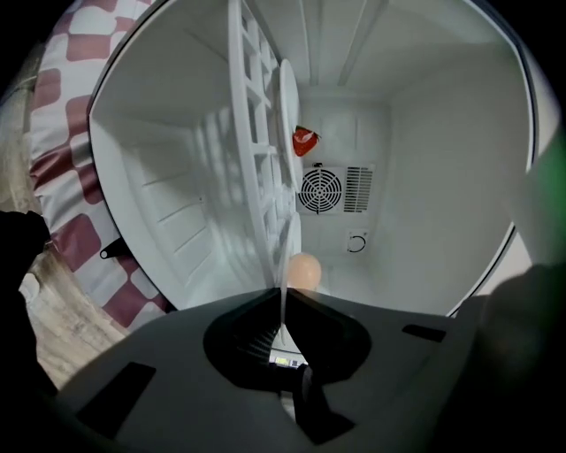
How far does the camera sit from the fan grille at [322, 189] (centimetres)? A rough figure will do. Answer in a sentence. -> Relative to the camera, the fan grille at [322, 189] sits at a depth of 23 cm.
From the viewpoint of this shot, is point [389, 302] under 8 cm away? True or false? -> false
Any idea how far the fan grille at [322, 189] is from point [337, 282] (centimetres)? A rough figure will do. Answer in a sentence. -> The fan grille at [322, 189] and point [337, 282] sit about 19 cm from each other.
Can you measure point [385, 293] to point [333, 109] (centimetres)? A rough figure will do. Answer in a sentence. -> Between point [385, 293] and point [333, 109], the distance is 34 cm.
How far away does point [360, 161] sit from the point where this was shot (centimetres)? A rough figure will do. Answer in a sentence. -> The depth of point [360, 161] is 20 cm.
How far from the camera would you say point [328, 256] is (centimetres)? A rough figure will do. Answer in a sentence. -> From the lens, point [328, 256] is about 30 cm away.
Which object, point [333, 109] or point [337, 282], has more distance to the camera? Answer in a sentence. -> Of the pair point [333, 109] and point [337, 282], the one farther out is point [337, 282].
